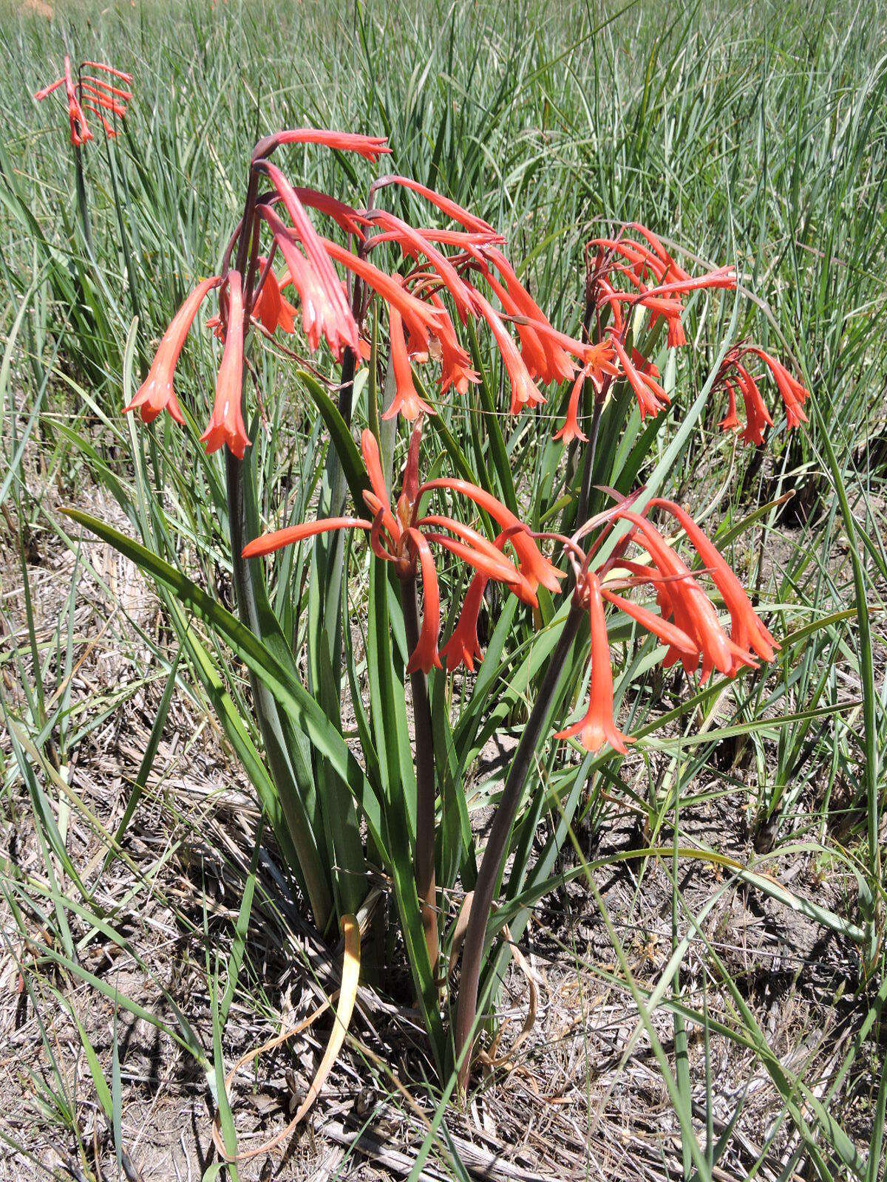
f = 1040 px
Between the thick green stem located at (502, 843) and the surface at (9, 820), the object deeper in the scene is the surface at (9, 820).
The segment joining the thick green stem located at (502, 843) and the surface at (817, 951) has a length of 23 cm.
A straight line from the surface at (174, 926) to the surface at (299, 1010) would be 7 cm long.
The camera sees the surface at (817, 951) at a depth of 48 cm.
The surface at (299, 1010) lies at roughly 44 cm from the camera.
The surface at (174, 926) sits 47 cm from the camera.
